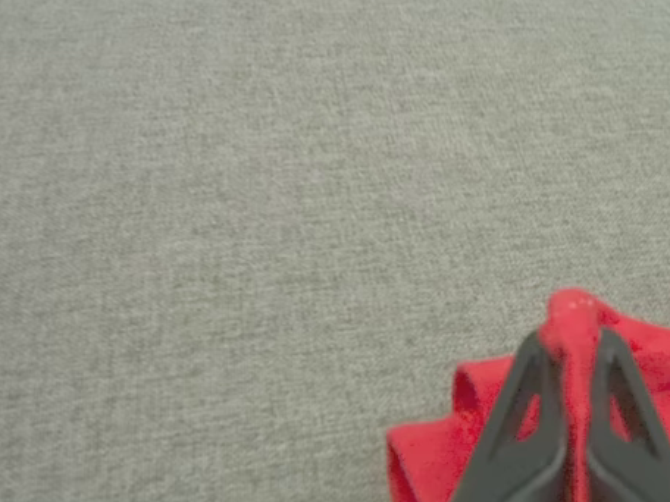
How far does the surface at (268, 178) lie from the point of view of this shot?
193 millimeters
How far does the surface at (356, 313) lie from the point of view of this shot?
160 millimeters
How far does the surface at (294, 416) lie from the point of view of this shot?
145 millimeters
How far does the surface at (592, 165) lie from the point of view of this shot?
186 millimeters
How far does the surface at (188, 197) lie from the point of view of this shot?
191 millimeters
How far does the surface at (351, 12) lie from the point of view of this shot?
255 millimeters
